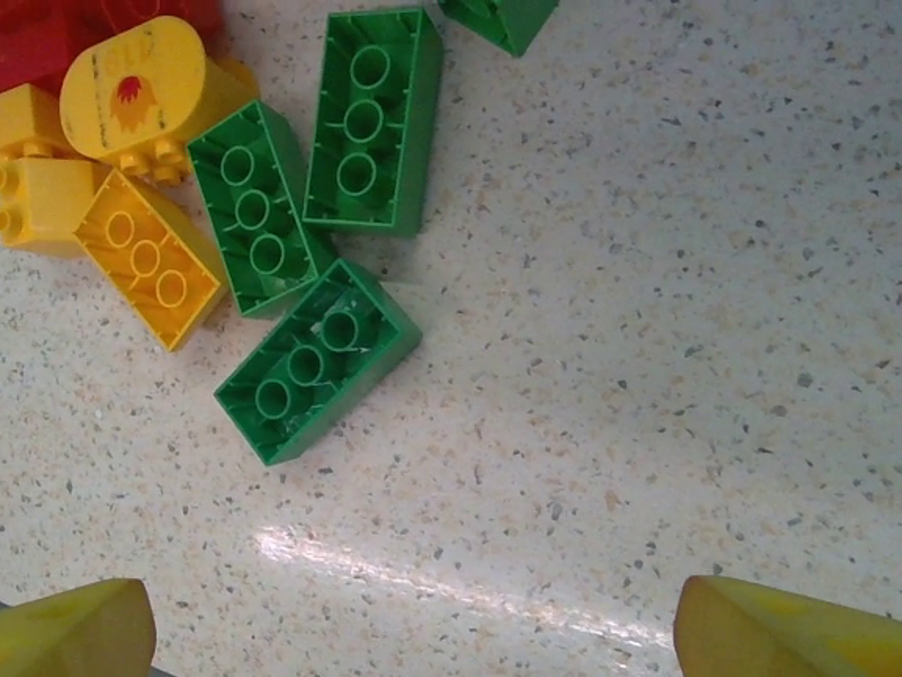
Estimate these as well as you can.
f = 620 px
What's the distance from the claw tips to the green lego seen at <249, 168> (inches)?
6.6 in
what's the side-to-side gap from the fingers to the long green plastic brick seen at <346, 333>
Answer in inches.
left 0.8 in
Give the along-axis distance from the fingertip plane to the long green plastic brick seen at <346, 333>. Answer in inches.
4.5 in
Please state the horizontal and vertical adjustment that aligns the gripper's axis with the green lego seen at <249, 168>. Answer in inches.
left 2.1 in, then up 1.8 in
